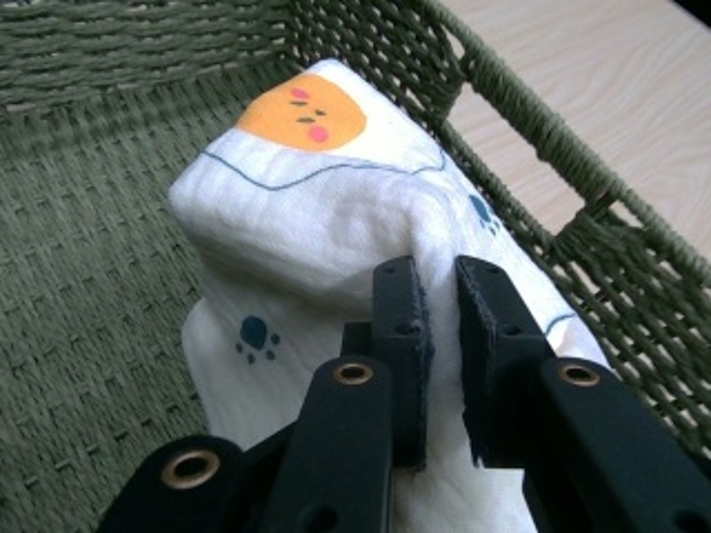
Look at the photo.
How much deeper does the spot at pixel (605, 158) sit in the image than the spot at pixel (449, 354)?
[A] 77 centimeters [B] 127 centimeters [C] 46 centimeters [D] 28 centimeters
D
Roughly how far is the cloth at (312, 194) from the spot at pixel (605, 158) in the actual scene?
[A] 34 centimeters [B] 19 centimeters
A
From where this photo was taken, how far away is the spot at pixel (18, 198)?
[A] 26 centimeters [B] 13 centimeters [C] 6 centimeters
A
